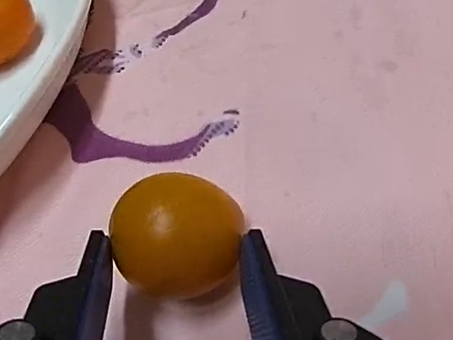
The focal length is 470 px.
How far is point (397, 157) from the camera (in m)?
0.139
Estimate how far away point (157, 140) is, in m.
0.177
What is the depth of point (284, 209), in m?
0.143
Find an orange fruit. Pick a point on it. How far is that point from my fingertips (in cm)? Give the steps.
Where the fingertips would meet: at (183, 255), depth ≈ 12.9 cm
Orange fruit: at (175, 232), depth ≈ 11.5 cm
Forward = object depth - fingertip depth = 11.5 - 12.9 = -1.4 cm
Right of the fingertips ≈ -0.2 cm
Down from the fingertips ≈ -1.0 cm
Distance = √(forward² + right² + down²) = √((-1.4)² + (-0.2)² + (-1.0)²) = 1.7 cm
